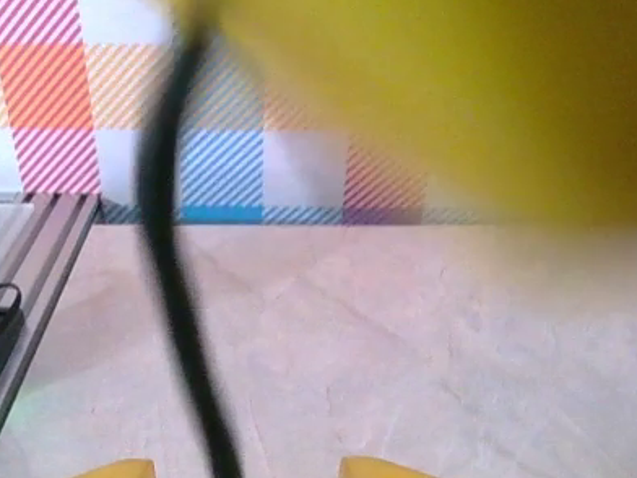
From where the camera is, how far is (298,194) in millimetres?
690

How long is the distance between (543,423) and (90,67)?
1.615 ft

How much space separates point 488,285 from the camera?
22.24 inches

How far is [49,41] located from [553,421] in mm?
529

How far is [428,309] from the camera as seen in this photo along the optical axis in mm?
528

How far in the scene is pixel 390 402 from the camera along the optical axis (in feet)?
1.424

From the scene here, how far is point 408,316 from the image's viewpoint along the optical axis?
1.705ft

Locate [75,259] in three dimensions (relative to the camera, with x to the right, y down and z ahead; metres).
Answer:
(-0.222, 0.019, 0.563)

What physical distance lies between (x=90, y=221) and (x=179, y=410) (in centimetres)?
29.0

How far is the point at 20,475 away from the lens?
0.355m

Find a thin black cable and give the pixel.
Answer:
(189, 343)

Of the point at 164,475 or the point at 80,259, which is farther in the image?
the point at 80,259

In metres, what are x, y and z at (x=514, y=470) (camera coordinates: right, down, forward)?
(0.115, 0.138, 0.394)

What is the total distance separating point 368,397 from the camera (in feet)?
1.433

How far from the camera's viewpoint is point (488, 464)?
39.6 cm

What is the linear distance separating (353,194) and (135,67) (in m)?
0.261

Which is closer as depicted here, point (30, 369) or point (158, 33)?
point (30, 369)

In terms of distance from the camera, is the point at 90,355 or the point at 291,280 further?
the point at 291,280
